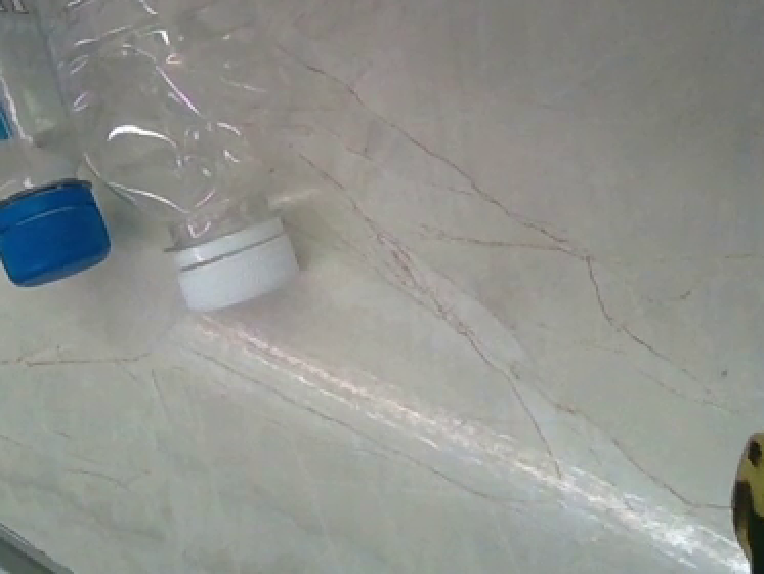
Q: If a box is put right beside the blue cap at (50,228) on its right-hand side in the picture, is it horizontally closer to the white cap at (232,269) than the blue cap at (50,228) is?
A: yes
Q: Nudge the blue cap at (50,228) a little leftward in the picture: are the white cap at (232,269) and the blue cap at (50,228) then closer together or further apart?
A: further apart
